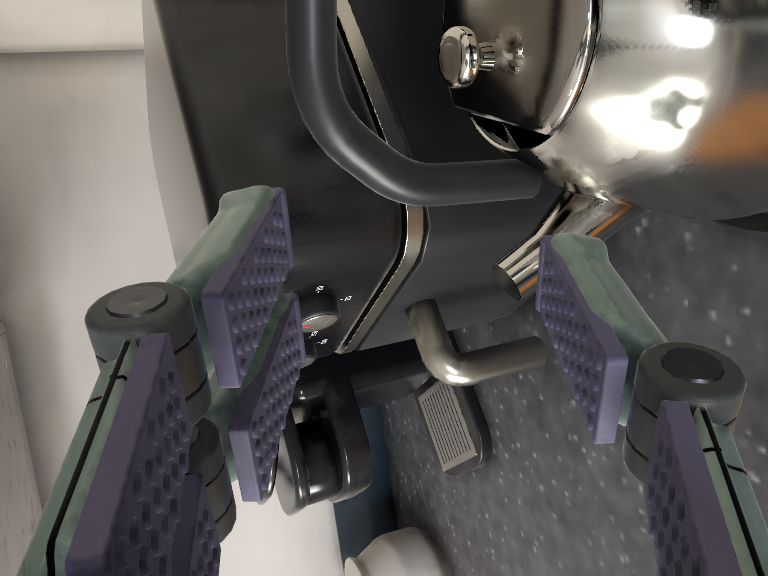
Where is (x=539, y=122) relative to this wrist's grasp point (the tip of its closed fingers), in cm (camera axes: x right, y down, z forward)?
(5.4, -7.0, 11.9)

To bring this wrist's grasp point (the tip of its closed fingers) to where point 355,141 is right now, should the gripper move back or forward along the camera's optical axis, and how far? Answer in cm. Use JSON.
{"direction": "forward", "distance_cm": 11.5}

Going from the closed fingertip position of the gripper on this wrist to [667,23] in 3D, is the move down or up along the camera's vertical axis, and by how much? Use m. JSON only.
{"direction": "up", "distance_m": 0.096}

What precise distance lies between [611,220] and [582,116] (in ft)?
0.265

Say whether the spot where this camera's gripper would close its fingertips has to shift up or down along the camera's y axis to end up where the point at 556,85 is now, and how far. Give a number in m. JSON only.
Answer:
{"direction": "up", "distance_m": 0.080}

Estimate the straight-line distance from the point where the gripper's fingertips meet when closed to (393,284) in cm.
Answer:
31.6

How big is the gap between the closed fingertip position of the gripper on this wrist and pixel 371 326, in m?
0.395

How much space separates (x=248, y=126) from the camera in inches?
15.03

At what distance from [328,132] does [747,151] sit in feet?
0.539

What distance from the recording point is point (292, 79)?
23.6 centimetres

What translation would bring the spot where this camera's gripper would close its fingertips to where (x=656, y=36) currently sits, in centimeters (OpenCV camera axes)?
(8.8, -9.2, 9.1)

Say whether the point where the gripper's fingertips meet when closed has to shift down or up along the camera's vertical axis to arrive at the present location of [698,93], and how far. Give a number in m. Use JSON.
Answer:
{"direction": "up", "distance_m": 0.075}

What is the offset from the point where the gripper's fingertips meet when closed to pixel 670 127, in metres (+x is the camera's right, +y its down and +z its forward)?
(0.101, -0.065, 0.109)

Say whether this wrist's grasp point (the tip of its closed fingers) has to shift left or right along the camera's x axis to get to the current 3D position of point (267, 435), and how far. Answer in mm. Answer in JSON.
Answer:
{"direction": "left", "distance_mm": 28}

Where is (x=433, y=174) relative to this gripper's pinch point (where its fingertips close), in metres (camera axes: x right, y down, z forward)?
(0.014, -0.053, 0.138)

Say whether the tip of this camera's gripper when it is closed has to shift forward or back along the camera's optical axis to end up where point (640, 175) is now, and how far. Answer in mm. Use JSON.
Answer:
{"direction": "forward", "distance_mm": 132}

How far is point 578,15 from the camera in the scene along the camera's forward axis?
22.3 centimetres

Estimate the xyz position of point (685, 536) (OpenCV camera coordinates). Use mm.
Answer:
(35, 29, 74)

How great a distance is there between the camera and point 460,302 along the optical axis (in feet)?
1.750

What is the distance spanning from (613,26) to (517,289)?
0.128 m
